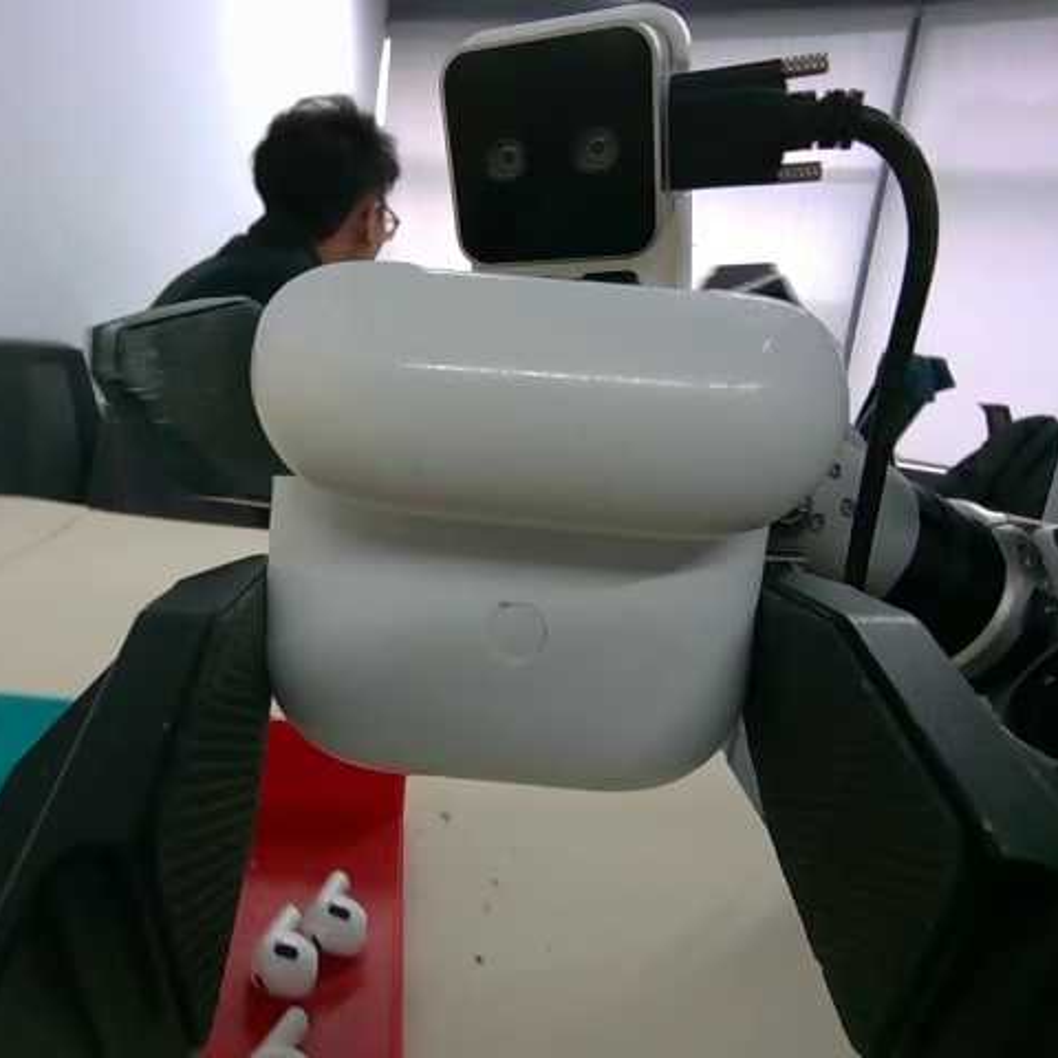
- Estimate the distance between the camera and the earbud located at (285, 957).
- It's about 23.9 cm away.
- Please check if the earbud located at (285, 957)'s width goes beyond 3 cm. Return a boolean.
- false
